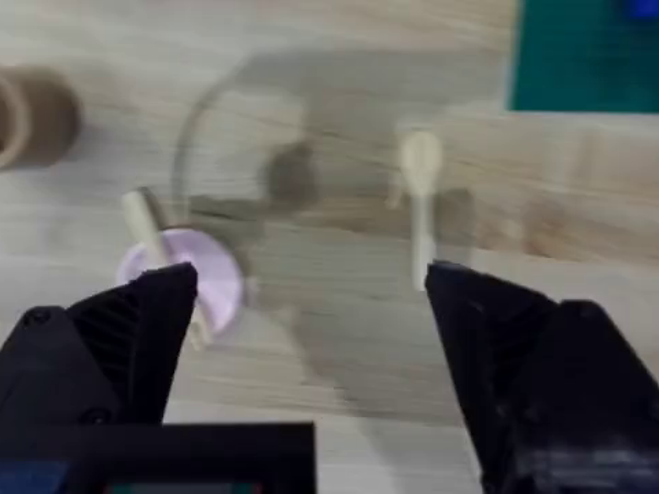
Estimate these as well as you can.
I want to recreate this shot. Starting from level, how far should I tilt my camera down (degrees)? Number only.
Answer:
76
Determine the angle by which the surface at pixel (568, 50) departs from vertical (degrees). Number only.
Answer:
88
